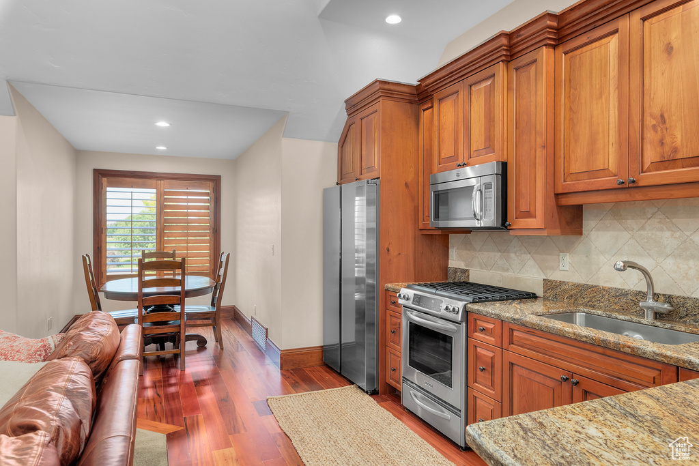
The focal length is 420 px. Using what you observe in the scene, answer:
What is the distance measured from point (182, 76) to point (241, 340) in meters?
3.13

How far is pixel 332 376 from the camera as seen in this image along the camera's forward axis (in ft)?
12.5

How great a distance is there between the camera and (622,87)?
2047mm

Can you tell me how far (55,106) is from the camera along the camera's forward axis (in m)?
3.84

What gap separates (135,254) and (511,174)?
214 inches

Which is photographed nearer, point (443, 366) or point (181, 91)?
point (443, 366)

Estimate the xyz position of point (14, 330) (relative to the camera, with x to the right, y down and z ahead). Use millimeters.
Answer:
(-2646, 772, 3357)

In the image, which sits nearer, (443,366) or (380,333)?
(443,366)

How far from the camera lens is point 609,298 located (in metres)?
2.37

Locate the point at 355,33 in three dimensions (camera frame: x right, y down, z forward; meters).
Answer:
(0.05, -1.50, 3.18)

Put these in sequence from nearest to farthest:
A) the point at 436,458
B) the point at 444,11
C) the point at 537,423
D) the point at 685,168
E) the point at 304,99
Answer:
the point at 537,423 < the point at 685,168 < the point at 436,458 < the point at 444,11 < the point at 304,99

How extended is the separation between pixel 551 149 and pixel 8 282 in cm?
408

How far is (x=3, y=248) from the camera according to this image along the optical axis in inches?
133

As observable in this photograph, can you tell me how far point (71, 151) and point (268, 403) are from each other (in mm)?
4471

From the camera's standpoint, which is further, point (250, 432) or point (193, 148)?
point (193, 148)

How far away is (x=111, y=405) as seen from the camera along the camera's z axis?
1241mm

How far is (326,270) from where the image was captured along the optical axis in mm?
4125

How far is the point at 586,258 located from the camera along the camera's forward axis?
2.52 meters

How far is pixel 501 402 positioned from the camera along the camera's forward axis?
231 centimetres

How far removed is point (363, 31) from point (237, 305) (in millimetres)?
4501

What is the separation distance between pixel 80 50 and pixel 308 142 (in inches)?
76.9

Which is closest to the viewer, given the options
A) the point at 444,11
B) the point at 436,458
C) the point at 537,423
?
the point at 537,423

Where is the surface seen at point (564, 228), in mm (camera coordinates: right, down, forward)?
(1249, -24, 2471)
